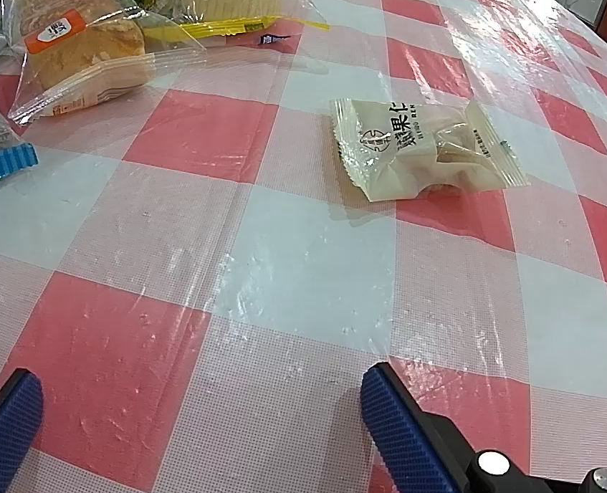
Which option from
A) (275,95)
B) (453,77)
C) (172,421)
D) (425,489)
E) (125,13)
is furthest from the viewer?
(453,77)

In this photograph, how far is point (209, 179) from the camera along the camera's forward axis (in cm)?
16.3

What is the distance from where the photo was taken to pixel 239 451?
0.106m

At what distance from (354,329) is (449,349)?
0.109ft

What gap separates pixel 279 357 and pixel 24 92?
145 millimetres

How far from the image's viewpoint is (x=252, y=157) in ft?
0.573

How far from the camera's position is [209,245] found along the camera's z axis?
14.4cm

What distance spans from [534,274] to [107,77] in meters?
0.197

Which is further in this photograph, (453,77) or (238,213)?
(453,77)

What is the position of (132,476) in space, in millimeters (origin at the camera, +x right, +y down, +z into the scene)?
(-41, 59, 95)

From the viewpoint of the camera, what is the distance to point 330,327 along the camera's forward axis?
134 millimetres

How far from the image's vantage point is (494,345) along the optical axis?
13.9cm

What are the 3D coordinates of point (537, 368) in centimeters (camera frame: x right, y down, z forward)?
(8.5, 4.1, 13.7)

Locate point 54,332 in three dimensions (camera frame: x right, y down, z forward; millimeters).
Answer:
(-73, 26, 114)

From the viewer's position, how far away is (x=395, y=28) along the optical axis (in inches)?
11.24

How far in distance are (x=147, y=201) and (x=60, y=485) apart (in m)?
0.101

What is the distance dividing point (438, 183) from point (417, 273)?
4.1 cm

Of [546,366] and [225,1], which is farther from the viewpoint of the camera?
[225,1]

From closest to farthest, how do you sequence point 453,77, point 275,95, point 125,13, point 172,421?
point 172,421 < point 125,13 < point 275,95 < point 453,77

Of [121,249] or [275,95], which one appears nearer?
[121,249]

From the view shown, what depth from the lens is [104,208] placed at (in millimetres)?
146

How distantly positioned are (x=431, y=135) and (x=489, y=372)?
90 mm

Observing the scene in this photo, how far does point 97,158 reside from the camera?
16.1 centimetres
